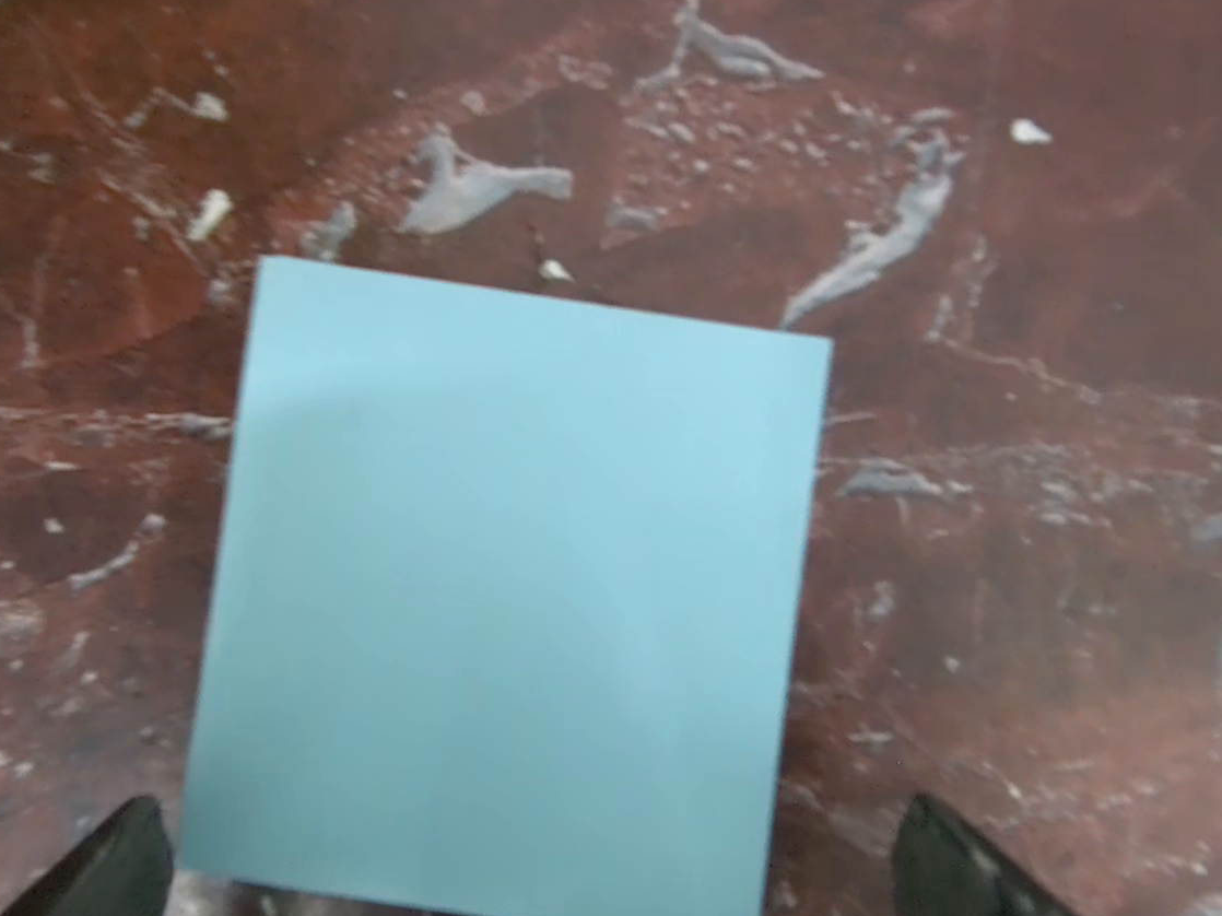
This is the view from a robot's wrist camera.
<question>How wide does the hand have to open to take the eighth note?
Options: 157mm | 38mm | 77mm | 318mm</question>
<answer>77mm</answer>
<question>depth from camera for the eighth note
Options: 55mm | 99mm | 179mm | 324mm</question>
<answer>99mm</answer>
